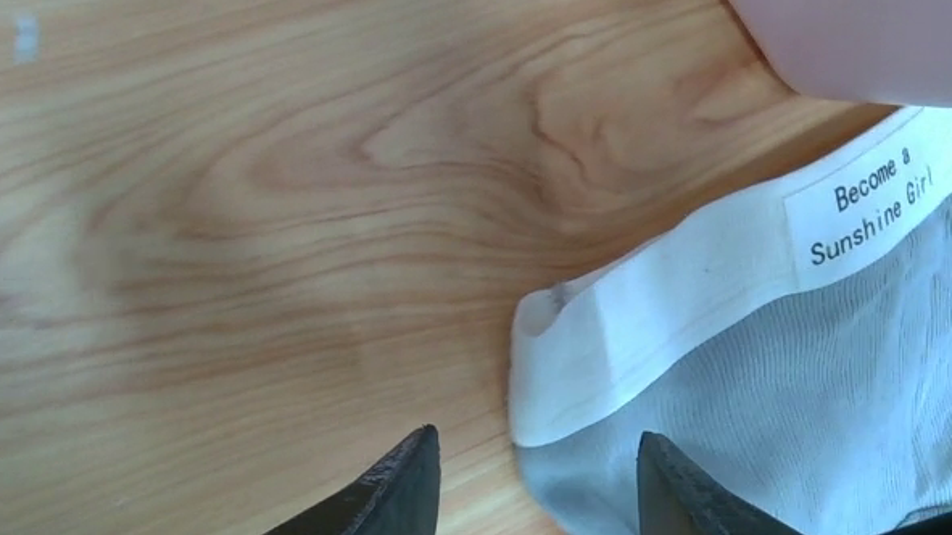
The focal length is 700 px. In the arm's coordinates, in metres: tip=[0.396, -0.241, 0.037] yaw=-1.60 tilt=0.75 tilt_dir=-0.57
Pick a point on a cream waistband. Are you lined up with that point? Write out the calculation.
Cream waistband: at (688, 284)
Spot straight below the gripper: (487, 406)
Offset right in the image ≈ 0.053 m
Offset up in the image ≈ 0.029 m
Image right, in the arm's axes = (cos(yaw), sin(yaw)) = (cos(-1.60), sin(-1.60)) = (-0.029, -1.000)
Image up, in the arm's axes = (-sin(yaw), cos(yaw)) = (1.000, -0.029)
Move = offset right × image right + offset up × image up = 0.053 × (-0.029, -1.000) + 0.029 × (1.000, -0.029) = (0.027, -0.054) m
New position = tip + move = (0.396, -0.241) + (0.027, -0.054) = (0.423, -0.295) m
Distance to move = √(0.027² + (-0.054)²) = 0.060 m
Lined up (within 0.02 m)? 0.060 ≥ 0.02, so no
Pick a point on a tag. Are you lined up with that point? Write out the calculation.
Tag: at (870, 203)
Spot straight below the gripper: (487, 406)
Offset right in the image ≈ 0.114 m
Offset up in the image ≈ 0.049 m
Image right, in the arm's axes = (cos(yaw), sin(yaw)) = (cos(-1.60), sin(-1.60)) = (-0.029, -1.000)
Image up, in the arm's axes = (-sin(yaw), cos(yaw)) = (1.000, -0.029)
Move = offset right × image right + offset up × image up = 0.114 × (-0.029, -1.000) + 0.049 × (1.000, -0.029) = (0.046, -0.115) m
New position = tip + move = (0.396, -0.241) + (0.046, -0.115) = (0.442, -0.356) m
Distance to move = √(0.046² + (-0.115)²) = 0.124 m
Lined up (within 0.02 m)? 0.124 ≥ 0.02, so no
